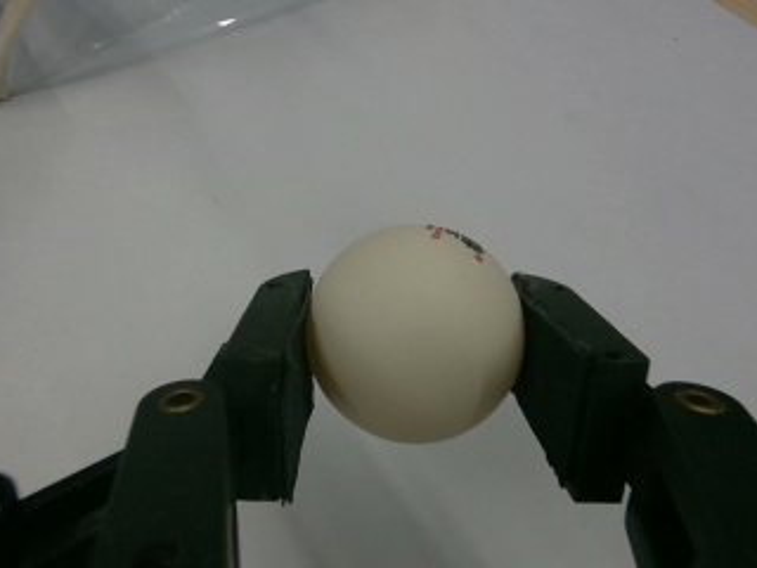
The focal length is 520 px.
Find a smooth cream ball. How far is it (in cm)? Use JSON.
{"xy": [415, 332], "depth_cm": 7.3}
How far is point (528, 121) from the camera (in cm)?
22.5
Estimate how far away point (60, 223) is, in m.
0.182
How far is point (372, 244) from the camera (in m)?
0.081
